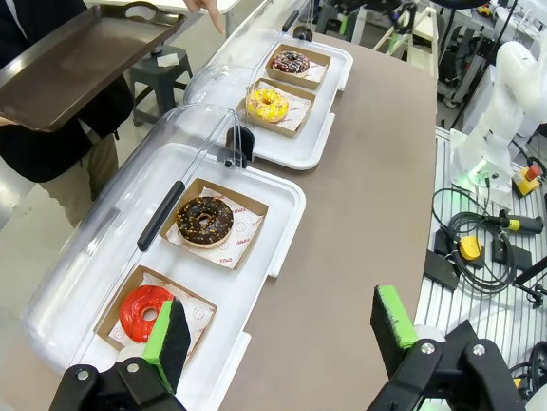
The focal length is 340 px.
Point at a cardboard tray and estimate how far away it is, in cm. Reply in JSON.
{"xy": [323, 60], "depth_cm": 85.0}
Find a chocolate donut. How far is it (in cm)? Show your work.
Position in the image: (205, 220)
Endpoints: (177, 222), (233, 222)
Size in pixels = 233 − 177 = 56 px
Physical size ≈ 9.3 cm
Depth = focal length × physical size / size in pixels = 340 × 9.3 / 56 = 56.5 cm
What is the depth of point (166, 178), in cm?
42.0
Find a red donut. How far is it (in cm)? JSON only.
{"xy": [146, 298], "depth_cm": 48.3}
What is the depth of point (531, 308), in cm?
64.4
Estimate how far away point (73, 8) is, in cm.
58.8
